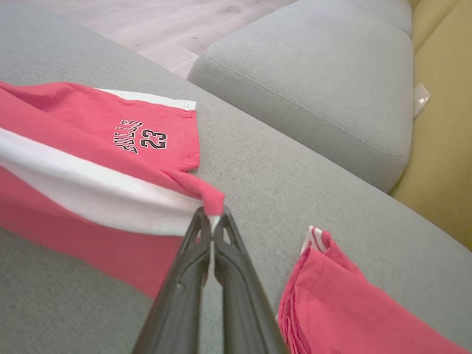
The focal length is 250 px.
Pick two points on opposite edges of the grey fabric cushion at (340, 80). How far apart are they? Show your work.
True size ≈ 50.4 cm
Endpoints: (245, 26), (411, 121)
Size in the image = √((411 - 245)² + (121 - 26)²) = 191 px
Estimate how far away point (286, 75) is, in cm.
56.5
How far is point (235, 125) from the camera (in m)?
0.382
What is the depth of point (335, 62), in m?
0.634
